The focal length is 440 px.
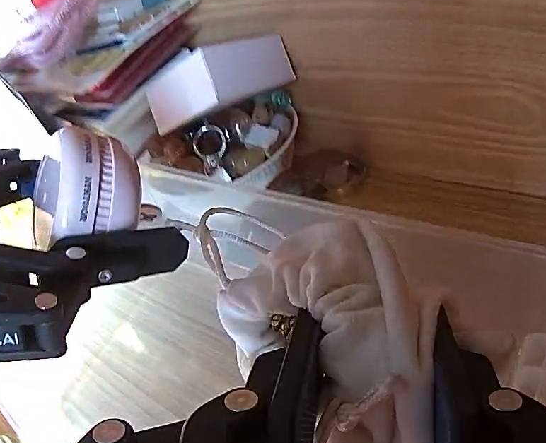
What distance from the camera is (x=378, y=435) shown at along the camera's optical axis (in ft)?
0.31

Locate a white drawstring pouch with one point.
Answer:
(368, 307)

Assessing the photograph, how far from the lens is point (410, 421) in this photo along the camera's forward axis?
0.09 meters

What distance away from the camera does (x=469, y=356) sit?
8.9cm

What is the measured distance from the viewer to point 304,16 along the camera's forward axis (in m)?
0.26

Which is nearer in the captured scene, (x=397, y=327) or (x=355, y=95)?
(x=397, y=327)

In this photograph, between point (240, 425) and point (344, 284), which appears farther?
point (344, 284)

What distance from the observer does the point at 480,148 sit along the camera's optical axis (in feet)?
0.83

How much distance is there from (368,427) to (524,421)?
1.63 inches

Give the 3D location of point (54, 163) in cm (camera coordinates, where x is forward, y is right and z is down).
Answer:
(16.3, -9.1, -2.2)

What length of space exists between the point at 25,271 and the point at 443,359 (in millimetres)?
142

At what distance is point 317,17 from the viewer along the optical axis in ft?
0.83

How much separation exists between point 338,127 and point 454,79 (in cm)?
9.7

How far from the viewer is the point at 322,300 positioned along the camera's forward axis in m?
0.11

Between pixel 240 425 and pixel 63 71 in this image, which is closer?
pixel 240 425

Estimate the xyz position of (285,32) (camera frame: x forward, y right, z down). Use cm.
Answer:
(27.4, 0.4, -12.6)

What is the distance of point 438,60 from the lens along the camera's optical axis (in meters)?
0.23

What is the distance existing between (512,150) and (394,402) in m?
0.21
